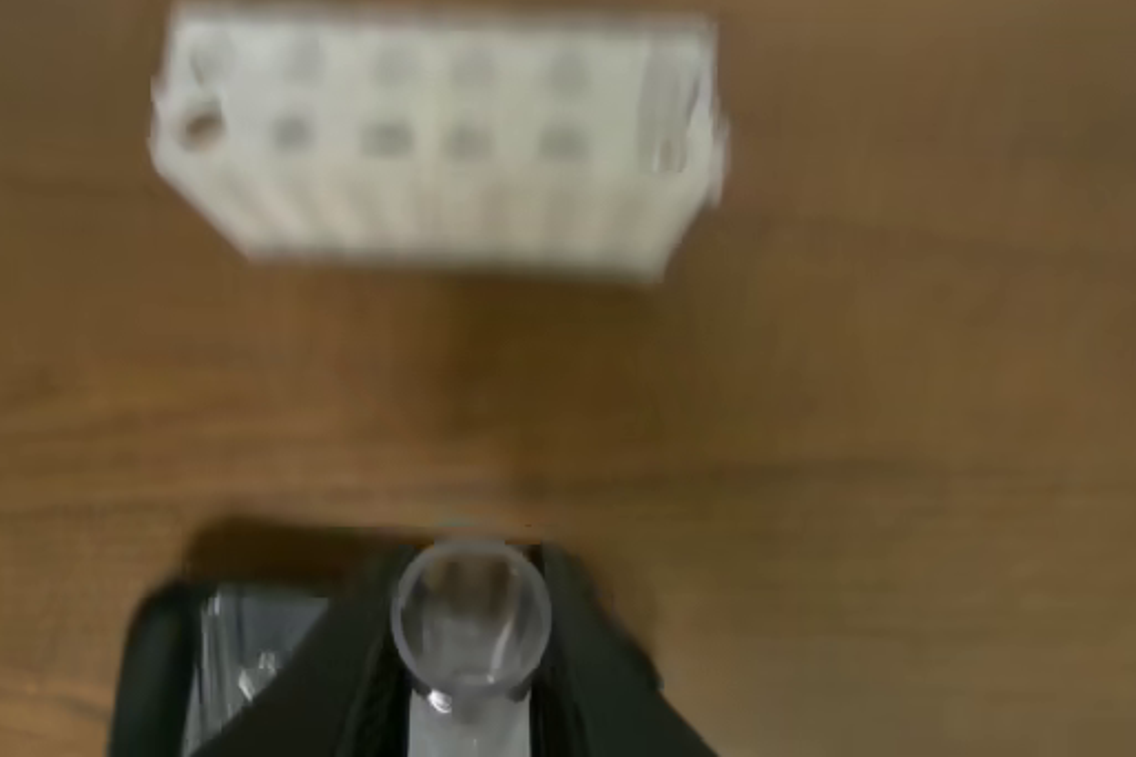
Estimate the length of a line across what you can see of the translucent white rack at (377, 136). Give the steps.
True size ≈ 18.1 cm
Edge pixels: (154, 128), (725, 151)
Apparent size = √((725 - 154)² + (151 - 128)²) = 571 px
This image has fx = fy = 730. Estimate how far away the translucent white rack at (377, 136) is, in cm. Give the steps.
Distance from the camera = focal length × true size / apparent size = 730 × 18.1 / 571 = 23.1 cm
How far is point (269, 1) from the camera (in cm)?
33.5
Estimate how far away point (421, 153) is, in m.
0.230
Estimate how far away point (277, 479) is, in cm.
29.4
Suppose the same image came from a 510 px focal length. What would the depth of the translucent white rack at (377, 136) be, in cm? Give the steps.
Distance from the camera = focal length × true size / apparent size = 510 × 18.1 / 571 = 16.2 cm
